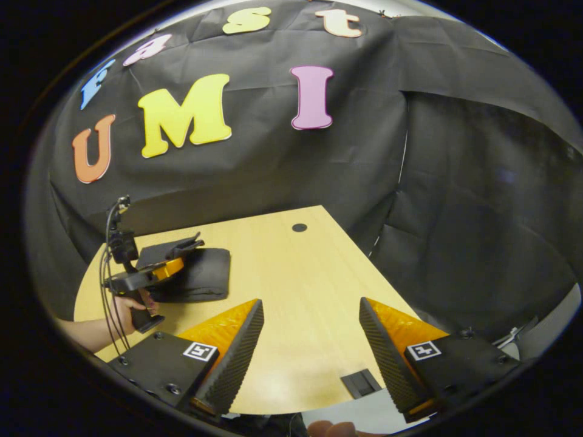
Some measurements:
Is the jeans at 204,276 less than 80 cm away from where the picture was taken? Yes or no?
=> yes
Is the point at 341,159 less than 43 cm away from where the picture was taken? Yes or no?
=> no
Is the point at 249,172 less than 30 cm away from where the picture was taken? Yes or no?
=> no
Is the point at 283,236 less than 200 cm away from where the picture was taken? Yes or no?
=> yes
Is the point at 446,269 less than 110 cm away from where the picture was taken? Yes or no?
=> yes
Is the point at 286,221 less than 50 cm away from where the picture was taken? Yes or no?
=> no
